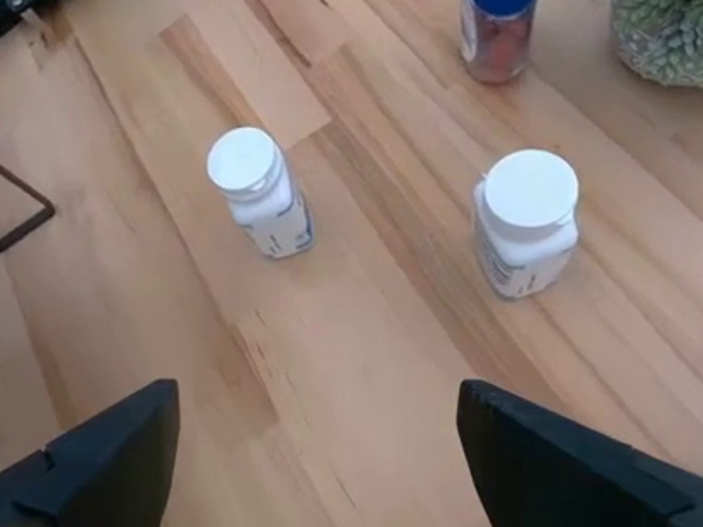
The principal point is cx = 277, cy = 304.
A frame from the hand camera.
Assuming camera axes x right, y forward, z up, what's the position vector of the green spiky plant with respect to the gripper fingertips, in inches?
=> (7.3, 5.6, 5.5)
